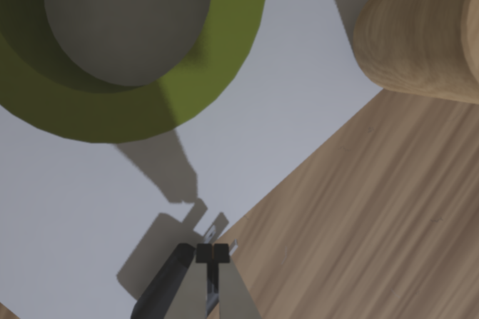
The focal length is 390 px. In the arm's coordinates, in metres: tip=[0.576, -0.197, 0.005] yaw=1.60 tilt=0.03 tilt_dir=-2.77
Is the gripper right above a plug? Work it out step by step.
Plug: pixel (171, 281)
Going straight down, the gripper lands at: (213, 231)
Offset right in the picture ≈ -0.019 m
Offset up in the picture ≈ -0.014 m
Picture right, in the arm's axes = (cos(yaw), sin(yaw)) = (cos(1.60), sin(1.60)) = (-0.029, 1.000)
Picture up, in the arm's axes = (-sin(yaw), cos(yaw)) = (-1.000, -0.029)
Move = offset right × picture right + offset up × picture up = -0.019 × (-0.029, 1.000) + (-0.014) × (-1.000, -0.029) = (0.015, -0.019) m
New position = tip + move = (0.576, -0.197) + (0.015, -0.019) = (0.591, -0.216) m
Distance to move = √(0.015² + (-0.019)²) = 0.024 m
Lined up (within 0.02 m)? 0.024 ≥ 0.02, so no
